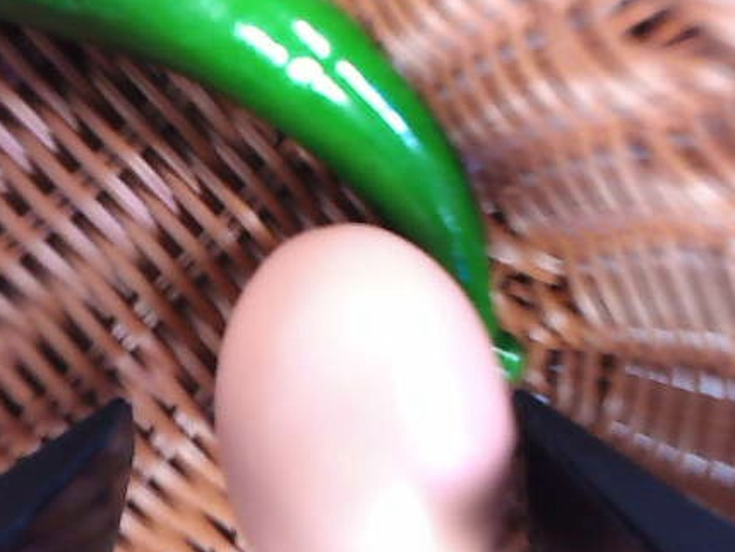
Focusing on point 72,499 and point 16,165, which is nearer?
point 72,499

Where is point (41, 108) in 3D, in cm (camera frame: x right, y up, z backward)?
(-5.5, 2.8, -12.7)

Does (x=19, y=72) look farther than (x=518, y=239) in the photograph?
No

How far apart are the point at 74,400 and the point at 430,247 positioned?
0.07m

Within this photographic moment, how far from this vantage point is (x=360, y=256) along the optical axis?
112 mm

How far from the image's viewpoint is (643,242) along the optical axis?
0.420ft

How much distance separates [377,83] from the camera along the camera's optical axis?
0.11 meters

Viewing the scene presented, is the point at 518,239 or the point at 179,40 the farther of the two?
the point at 518,239

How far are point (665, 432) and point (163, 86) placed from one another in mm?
105

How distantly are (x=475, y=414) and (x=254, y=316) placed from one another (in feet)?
0.11

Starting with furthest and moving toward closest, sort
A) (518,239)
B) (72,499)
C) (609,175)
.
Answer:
1. (518,239)
2. (609,175)
3. (72,499)

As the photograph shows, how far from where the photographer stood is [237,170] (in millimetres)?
135

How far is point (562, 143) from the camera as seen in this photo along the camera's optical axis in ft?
0.40

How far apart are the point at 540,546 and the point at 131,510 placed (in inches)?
2.80

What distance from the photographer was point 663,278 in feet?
0.43

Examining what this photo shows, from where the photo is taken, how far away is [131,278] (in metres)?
0.13

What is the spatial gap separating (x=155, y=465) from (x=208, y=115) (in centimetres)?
6.3

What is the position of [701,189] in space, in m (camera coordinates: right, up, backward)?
(0.048, 0.013, -0.114)

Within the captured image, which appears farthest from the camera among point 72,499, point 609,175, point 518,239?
point 518,239

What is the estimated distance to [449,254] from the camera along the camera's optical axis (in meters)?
0.13

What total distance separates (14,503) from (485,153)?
0.09 meters

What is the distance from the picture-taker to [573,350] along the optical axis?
15.3cm

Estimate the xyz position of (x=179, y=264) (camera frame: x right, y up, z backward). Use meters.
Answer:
(-0.033, 0.002, -0.135)
